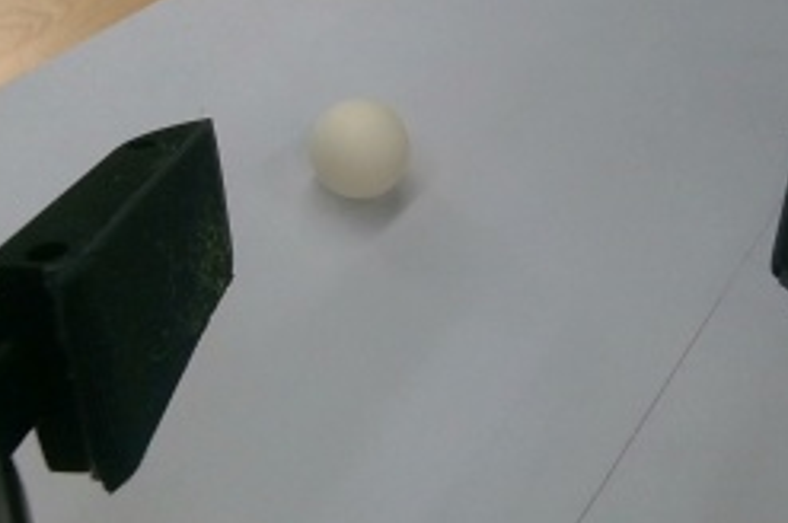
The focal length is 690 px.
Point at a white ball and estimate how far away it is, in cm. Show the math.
Pixel: (358, 141)
Edges: (358, 100), (358, 196)
Size in pixels = 196 − 100 = 96 px
True size ≈ 3.7 cm
Depth = focal length × true size / size in pixels = 690 × 3.7 / 96 = 26.6 cm
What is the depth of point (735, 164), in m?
0.32
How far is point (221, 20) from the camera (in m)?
0.34
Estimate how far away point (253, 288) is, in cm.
25.7
